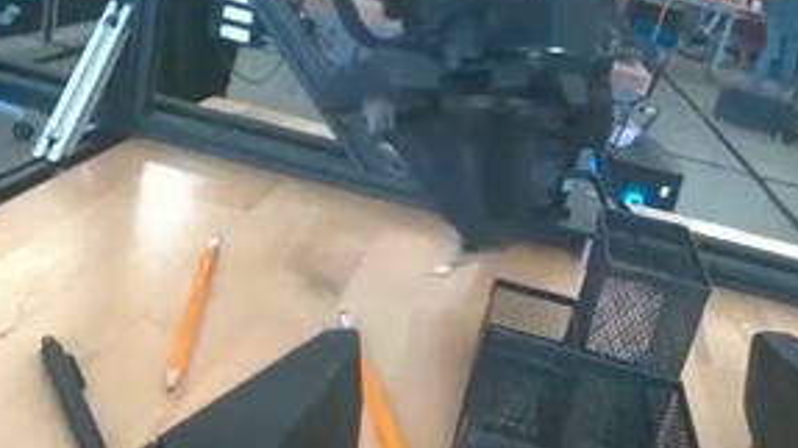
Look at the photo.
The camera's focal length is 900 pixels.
Prompt: To spot the organizer at (643,290) near the beginning of an edge-to-edge sweep of the photo, should the sweep begin at the left or right edge?
Response: Right

Prompt: If you cut the photo vertically between the black pen at (62,365) and the pencil at (207,265), would the pencil at (207,265) be on the left-hand piece?
Response: No

Prompt: Which half, top or bottom, does the organizer at (643,290) occupy after the frame is given a three-quarter turn anticlockwise?
Response: Bottom

